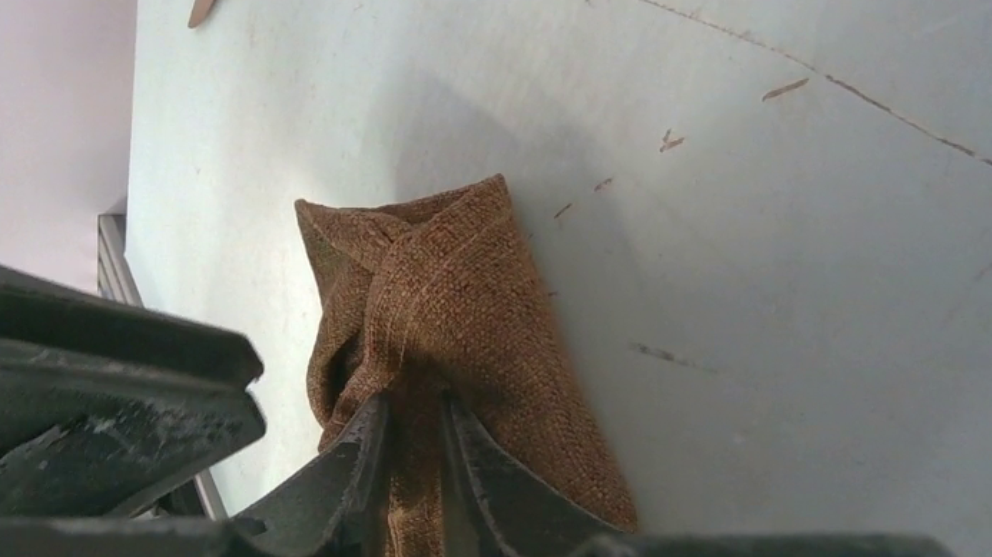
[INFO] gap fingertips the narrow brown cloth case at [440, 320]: 4cm
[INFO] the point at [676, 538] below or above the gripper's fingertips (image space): below
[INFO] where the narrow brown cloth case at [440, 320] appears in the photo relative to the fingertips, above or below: above
